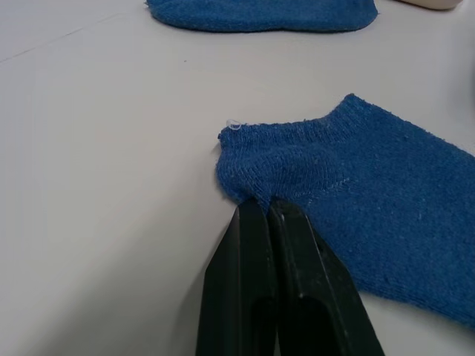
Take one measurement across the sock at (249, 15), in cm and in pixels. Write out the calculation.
True size ≈ 16.9 cm
Endpoints: (153, 15), (375, 15)
Size in the image = 375 − 153 = 222 px
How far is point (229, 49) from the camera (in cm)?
18.3
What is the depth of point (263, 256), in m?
0.065
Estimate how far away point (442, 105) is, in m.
0.156
